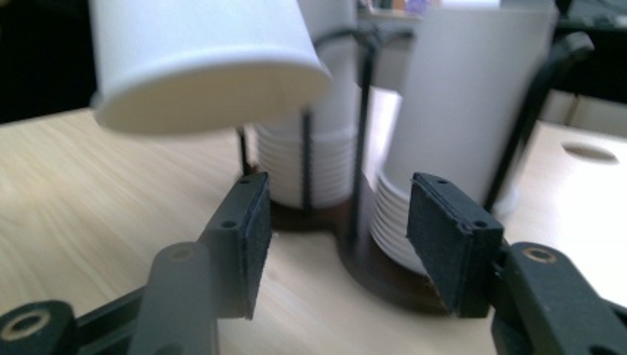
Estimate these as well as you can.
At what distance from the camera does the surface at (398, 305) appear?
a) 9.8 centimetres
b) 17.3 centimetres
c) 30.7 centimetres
b
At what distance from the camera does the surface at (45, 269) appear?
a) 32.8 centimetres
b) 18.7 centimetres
b
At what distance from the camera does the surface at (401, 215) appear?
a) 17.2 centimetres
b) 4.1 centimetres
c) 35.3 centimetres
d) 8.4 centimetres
a
